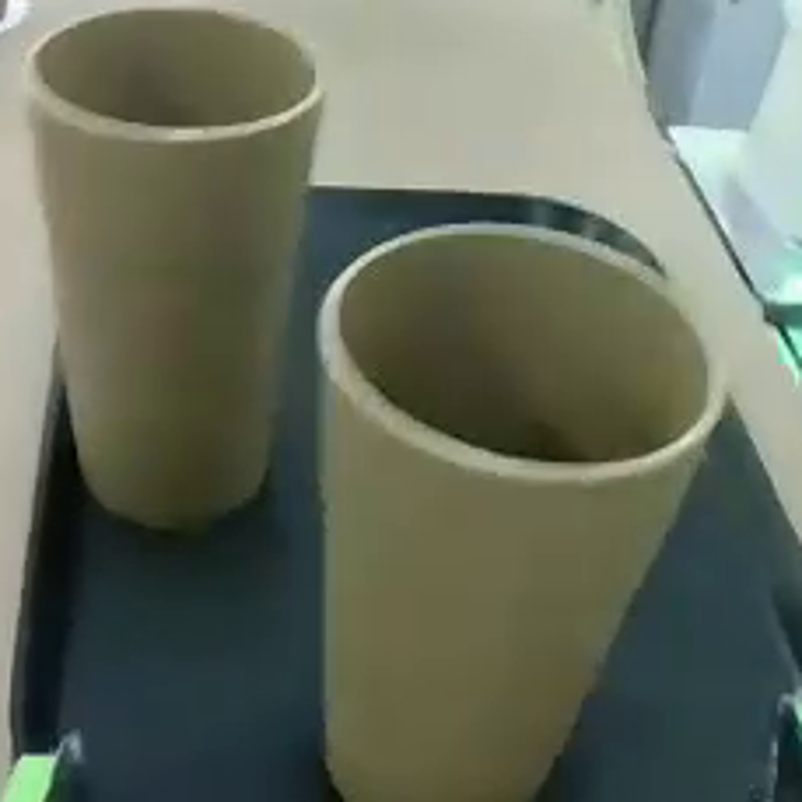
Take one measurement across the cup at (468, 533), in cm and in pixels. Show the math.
Physical span ≈ 7.2 cm
Edge pixels: (325, 535), (665, 531)
Span in pixels = sqrt((665 - 325)^2 + (535 - 531)^2) = 340 px
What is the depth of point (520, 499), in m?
0.236
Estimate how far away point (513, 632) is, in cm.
25.7
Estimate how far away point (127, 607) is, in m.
0.379
